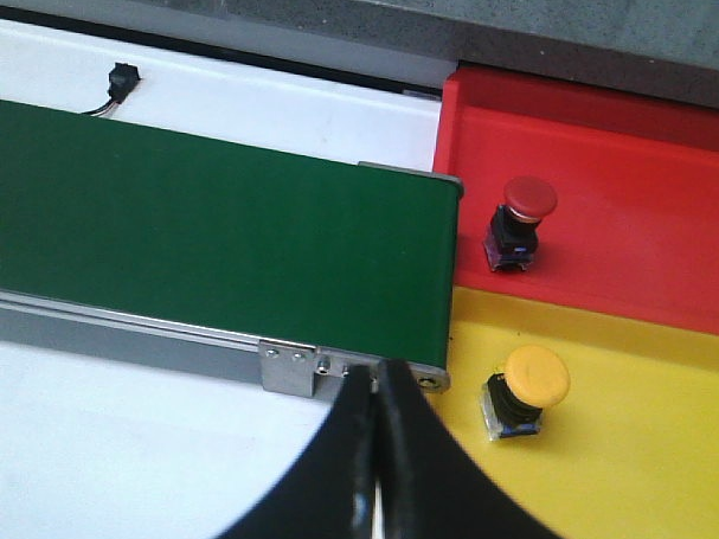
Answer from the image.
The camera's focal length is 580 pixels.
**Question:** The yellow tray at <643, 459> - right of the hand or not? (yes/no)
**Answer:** Yes.

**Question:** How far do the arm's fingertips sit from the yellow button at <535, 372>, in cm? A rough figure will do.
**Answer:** 24 cm.

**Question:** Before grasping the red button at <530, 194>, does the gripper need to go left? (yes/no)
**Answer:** No.

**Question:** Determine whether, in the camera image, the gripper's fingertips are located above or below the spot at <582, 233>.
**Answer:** Below.

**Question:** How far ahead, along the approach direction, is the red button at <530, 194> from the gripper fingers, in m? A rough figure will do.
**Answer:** 0.30 m.

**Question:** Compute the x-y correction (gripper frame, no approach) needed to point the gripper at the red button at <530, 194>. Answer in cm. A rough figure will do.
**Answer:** 10 cm right / 4 cm down.

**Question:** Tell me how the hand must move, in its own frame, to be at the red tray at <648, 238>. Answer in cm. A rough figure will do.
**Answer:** 23 cm right / 10 cm down / 37 cm forward.

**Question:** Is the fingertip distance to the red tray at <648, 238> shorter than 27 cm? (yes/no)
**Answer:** No.

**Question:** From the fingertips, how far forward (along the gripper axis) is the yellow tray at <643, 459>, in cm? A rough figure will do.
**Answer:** 22 cm.

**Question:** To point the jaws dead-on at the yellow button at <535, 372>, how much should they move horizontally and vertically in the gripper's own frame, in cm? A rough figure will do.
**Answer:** 9 cm right / 11 cm down.

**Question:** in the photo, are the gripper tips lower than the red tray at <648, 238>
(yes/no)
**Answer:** Yes.

